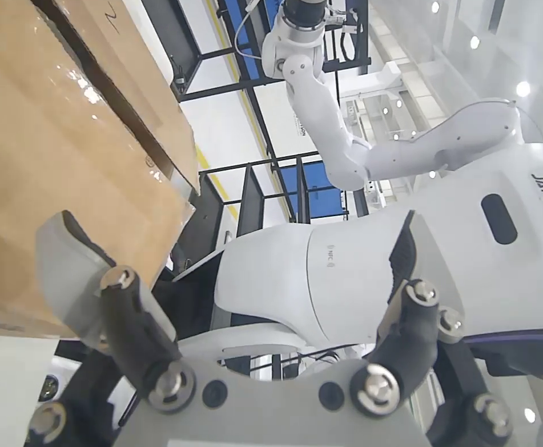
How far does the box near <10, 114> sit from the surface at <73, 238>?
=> Around 8.2 centimetres
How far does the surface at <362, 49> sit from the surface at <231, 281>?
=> Around 81.3 centimetres
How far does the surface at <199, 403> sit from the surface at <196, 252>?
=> Around 171.6 centimetres
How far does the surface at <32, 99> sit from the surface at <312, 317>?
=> Around 42.3 centimetres
